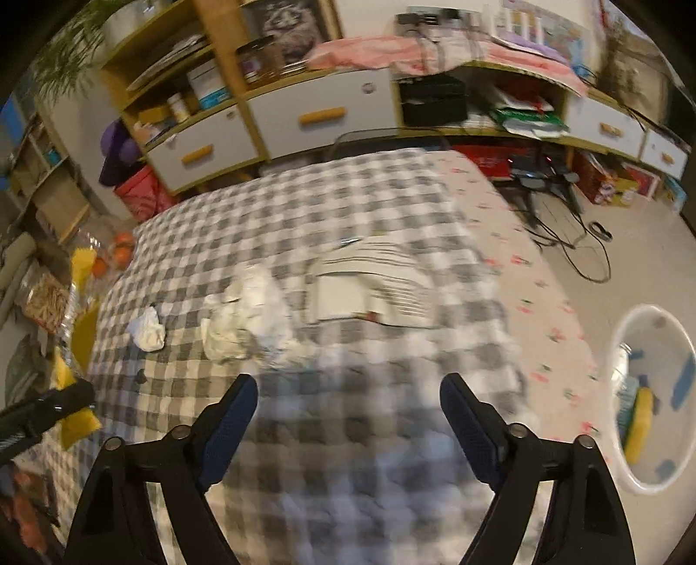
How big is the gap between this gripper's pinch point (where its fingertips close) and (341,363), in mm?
47

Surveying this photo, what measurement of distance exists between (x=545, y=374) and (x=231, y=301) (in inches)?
8.96

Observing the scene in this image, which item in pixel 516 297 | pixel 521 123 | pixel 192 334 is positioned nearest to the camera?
pixel 516 297

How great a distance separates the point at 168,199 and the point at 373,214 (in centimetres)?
90.9

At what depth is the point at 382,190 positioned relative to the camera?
26.7 centimetres

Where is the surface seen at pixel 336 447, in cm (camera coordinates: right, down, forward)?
(-0.7, 8.5, 14.6)

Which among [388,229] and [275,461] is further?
[388,229]

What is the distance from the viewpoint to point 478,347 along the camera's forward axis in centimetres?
16.1

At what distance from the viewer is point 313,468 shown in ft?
0.460

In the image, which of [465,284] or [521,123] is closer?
[465,284]

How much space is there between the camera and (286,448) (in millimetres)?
150

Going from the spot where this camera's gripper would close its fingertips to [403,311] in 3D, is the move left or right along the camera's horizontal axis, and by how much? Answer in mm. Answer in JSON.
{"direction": "right", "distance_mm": 35}

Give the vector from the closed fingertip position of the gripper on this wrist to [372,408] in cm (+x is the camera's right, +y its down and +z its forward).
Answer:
(1.3, 2.6, 2.6)

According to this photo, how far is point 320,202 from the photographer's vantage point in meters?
0.277

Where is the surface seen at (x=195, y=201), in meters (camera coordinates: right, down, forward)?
(-0.245, -0.167, 0.353)

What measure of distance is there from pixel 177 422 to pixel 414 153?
1.284ft

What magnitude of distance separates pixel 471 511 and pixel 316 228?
263mm

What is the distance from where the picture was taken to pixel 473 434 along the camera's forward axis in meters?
0.076

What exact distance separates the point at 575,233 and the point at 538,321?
69.2 cm

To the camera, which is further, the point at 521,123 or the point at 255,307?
the point at 521,123

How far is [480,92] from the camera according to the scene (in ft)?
1.962

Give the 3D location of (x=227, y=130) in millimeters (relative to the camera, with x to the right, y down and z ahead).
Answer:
(-337, -487, 569)

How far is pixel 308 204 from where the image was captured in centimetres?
28.0

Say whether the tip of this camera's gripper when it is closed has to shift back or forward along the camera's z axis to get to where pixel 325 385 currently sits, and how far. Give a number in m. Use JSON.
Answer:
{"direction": "forward", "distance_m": 0.040}

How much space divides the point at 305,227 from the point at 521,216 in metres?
0.675

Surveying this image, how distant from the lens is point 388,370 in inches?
6.52

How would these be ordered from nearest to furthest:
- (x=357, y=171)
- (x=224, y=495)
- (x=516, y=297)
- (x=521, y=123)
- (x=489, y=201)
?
(x=224, y=495), (x=516, y=297), (x=489, y=201), (x=357, y=171), (x=521, y=123)
